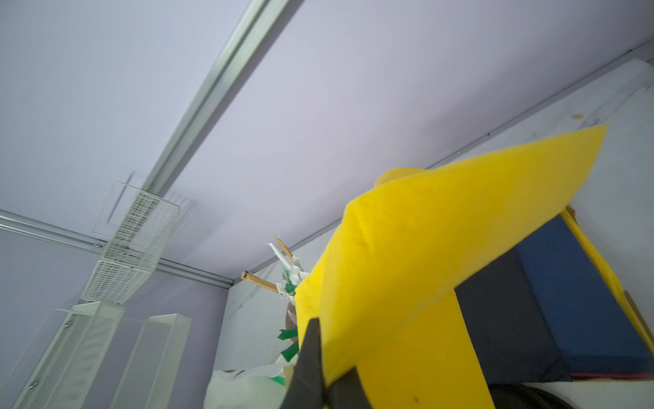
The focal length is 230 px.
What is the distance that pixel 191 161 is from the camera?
18.24 inches

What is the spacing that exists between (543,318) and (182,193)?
64.9 centimetres

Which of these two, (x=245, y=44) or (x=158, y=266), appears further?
(x=158, y=266)

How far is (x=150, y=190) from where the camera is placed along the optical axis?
0.494m

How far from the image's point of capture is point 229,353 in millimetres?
710

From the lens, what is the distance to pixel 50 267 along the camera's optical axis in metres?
0.610

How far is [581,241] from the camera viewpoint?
25.0 cm

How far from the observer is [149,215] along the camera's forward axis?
0.555m

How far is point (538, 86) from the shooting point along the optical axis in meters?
0.368

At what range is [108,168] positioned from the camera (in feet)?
1.546

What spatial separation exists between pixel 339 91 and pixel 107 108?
0.379 metres

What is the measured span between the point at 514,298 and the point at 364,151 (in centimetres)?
30.7

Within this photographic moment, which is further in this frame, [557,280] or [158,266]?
[158,266]

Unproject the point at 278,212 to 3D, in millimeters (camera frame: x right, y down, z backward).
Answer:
(-116, 35, -600)

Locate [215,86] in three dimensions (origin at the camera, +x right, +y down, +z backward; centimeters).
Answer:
(-15.9, -15.3, -33.8)

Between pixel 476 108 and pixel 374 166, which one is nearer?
pixel 476 108

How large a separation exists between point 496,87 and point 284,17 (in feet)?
1.109

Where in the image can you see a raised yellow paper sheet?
[442, 248]
